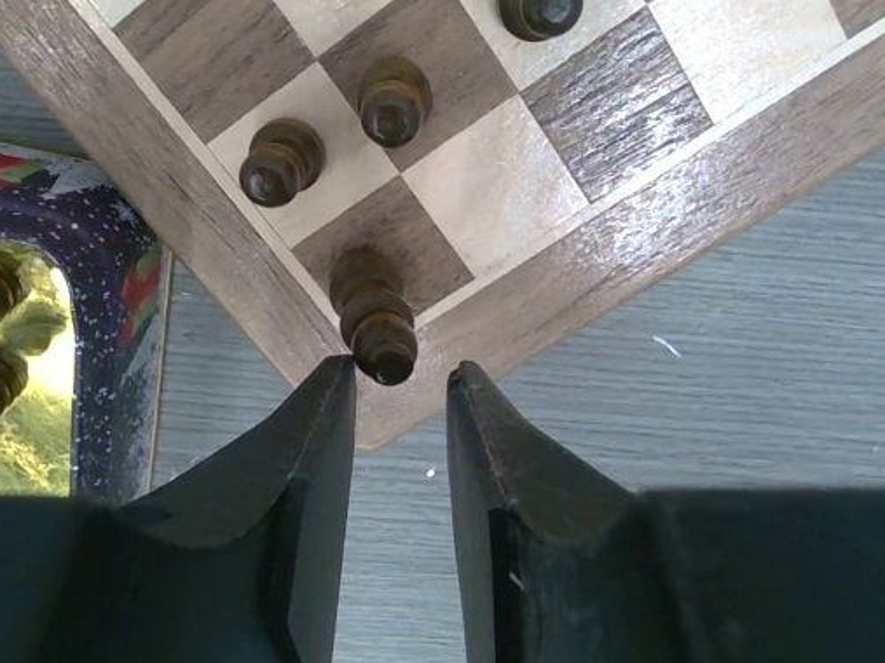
[INFO] the dark chessman at column 376, row 314 depth along approach from the gripper tips: 0.5 inches.
[INFO] forward gap from the fingertips along the tool axis to the chessboard at column 798, row 128: 1.8 inches.
[INFO] left or right from the gripper to the chessboard at column 798, row 128: Right.
